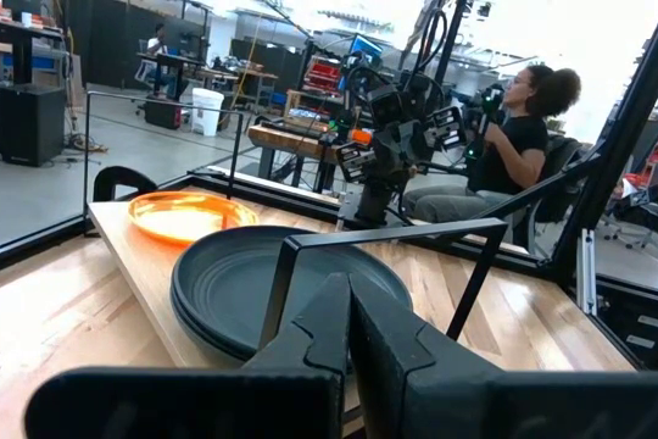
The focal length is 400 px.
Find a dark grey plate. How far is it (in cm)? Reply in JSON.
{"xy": [224, 267], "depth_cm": 36.4}
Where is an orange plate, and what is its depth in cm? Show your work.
Position in the image: (179, 217)
Endpoints: (132, 218), (257, 218)
Size in the image = 257 - 132 = 125 px
True size ~ 15.6 cm
Distance = focal length * true size / size in the image = 400 * 15.6 / 125 = 49.9 cm
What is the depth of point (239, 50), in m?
4.870
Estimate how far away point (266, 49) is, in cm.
482.4
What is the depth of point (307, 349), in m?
0.064
